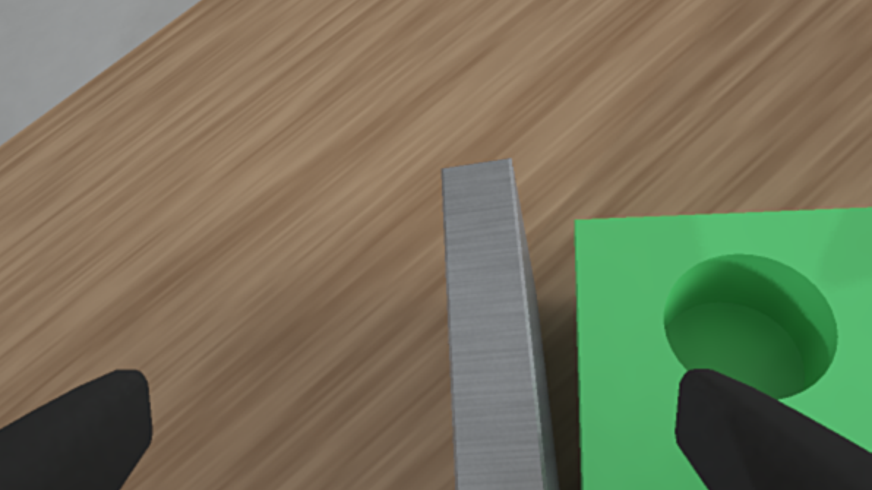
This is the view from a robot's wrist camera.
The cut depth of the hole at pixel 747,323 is 3 centimeters.
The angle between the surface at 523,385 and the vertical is 90 deg.
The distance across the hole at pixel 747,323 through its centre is 4 centimeters.
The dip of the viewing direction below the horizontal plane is 59 deg.
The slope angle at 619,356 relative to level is 0 deg.
